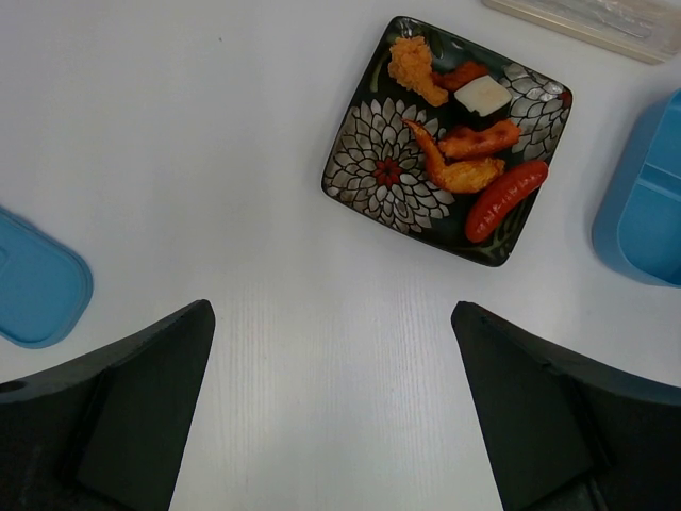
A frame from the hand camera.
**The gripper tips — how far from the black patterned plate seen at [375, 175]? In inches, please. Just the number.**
10.6

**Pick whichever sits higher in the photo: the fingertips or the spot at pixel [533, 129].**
the spot at pixel [533, 129]

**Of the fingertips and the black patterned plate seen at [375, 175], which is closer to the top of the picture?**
the black patterned plate seen at [375, 175]

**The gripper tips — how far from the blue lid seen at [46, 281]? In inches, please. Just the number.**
14.7

